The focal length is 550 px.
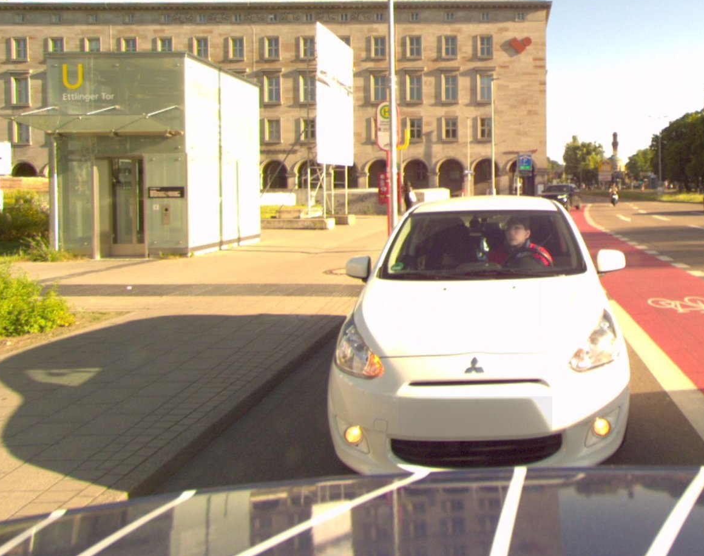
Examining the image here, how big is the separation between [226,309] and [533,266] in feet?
15.8

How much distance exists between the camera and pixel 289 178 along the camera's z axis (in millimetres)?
69290

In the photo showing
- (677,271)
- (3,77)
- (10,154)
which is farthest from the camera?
(3,77)

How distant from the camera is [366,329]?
3296mm

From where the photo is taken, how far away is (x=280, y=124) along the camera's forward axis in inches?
2338

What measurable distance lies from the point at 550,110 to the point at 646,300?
1926 inches

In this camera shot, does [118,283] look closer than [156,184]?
Yes

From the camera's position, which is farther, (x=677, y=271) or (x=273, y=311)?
(x=677, y=271)

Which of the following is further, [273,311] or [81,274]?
[81,274]

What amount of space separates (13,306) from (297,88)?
176ft

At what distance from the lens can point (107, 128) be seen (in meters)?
12.3

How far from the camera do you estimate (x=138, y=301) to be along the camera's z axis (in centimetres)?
909

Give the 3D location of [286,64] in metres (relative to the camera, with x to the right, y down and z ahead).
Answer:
(-6.14, -21.48, 57.54)

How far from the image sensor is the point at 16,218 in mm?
17112

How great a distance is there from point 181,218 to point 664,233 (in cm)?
1279

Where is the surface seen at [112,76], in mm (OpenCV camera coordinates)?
(-4578, -4163, 12695)

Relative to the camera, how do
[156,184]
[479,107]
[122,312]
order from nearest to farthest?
[122,312] < [156,184] < [479,107]

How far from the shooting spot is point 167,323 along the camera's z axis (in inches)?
304

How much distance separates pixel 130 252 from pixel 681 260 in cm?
1166

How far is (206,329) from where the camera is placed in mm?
7246

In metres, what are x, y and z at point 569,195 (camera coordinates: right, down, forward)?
(12.76, -4.68, 30.41)

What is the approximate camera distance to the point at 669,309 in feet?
21.2

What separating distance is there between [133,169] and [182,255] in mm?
2243
